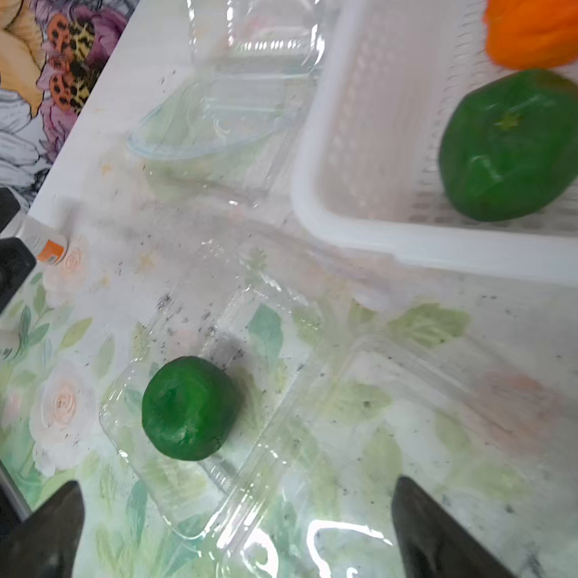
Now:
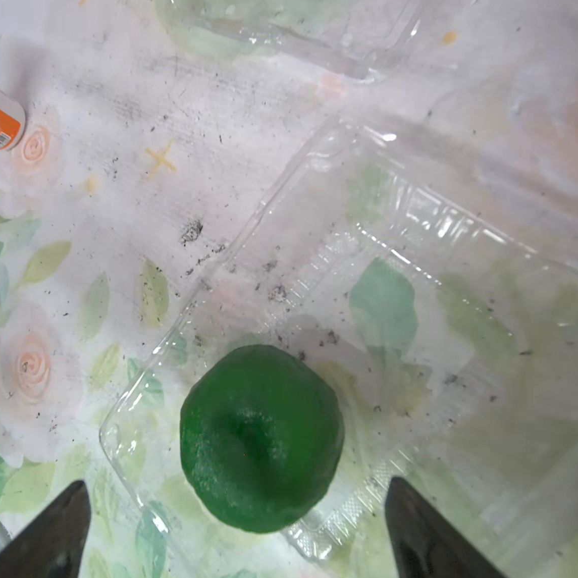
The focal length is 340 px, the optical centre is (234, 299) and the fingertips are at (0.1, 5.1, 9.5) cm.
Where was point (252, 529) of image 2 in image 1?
[180, 457]
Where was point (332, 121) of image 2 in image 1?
[238, 230]
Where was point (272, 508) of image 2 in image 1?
[184, 433]
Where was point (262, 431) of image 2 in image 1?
[181, 394]
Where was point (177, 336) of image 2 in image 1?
[154, 366]
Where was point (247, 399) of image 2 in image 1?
[175, 380]
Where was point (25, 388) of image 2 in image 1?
[59, 418]
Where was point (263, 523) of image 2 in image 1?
[184, 448]
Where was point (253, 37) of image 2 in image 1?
[196, 187]
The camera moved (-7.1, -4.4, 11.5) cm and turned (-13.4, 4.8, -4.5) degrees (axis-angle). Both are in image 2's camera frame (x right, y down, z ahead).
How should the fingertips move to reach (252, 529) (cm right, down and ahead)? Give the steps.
Match in image 1: (180, 457)
Lens distortion: small
Corrected for the turn = (180, 457) rotated by (13.4, -4.8, 4.5) degrees = (147, 365)
Shift in y = 365 - 529 = -164 px
Pixels from centre = 365 - 299 = 66 px
Depth = (focal length × move down - pixels from centre × move ahead) / shift = (340 × (-4.4) - 66 × 11.5) / (-164) = (-1496 - 759) / (-164) = -2255 / (-164) = 13.8 cm
Right of the camera ≈ 0.7 cm
Down from the camera ≈ 8.7 cm
Offset = (right, down, depth) - fingertips = (0.7, 8.7, 13.8) - (0.1, 5.1, 9.5) = (0.6, 3.6, 4.3) cm
Between the fingers? no
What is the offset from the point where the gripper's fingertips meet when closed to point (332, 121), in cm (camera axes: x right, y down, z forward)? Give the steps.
Match in image 1: (238, 230)
Lens distortion: small
Corrected for the turn = (238, 230) rotated by (13.4, -4.8, 4.5) degrees = (218, 141)
Shift in x = 218 - 332 = -114 px
Pixels from centre = 218 - 234 = -16 px
Depth = (focal length × move right - pixels from centre × move ahead) / shift = (340 × (-7.1) - (-16) × 11.5) / (-114) = (-2414 - (-184)) / (-114) = -2230 / (-114) = 19.6 cm
Right of the camera ≈ 5.6 cm
Down from the camera ≈ -9.6 cm
Offset = (right, down, depth) - fingertips = (5.6, -9.6, 19.6) - (0.1, 5.1, 9.5) = (5.5, -14.7, 10.1) cm
Between the fingers? no
